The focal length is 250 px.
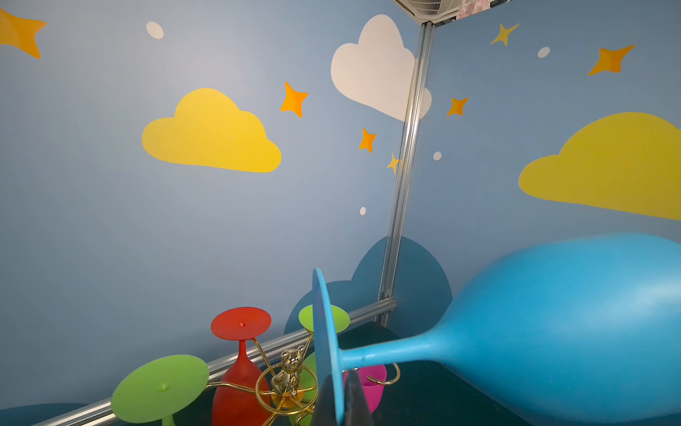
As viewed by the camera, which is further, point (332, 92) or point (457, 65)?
point (457, 65)

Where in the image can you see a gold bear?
[291,370]

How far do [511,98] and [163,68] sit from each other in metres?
0.75

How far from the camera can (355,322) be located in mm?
813

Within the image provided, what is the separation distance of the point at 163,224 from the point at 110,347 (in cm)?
22.3

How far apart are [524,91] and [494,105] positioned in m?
0.07

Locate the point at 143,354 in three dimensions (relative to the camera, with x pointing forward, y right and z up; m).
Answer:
(0.464, -0.383, -0.255)

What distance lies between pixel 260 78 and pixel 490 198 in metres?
0.63

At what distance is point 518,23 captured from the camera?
0.66 metres

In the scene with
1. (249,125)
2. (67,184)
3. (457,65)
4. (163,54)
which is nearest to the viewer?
(67,184)

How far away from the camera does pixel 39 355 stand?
37.1cm

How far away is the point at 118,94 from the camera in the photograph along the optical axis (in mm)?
397

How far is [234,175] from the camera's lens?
0.53m

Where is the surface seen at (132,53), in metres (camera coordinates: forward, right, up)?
(0.403, -0.311, 0.220)

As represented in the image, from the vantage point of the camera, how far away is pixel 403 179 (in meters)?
0.87

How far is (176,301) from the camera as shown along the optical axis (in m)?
0.49

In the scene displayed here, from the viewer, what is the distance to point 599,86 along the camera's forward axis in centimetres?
55.5

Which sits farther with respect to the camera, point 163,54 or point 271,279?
point 271,279
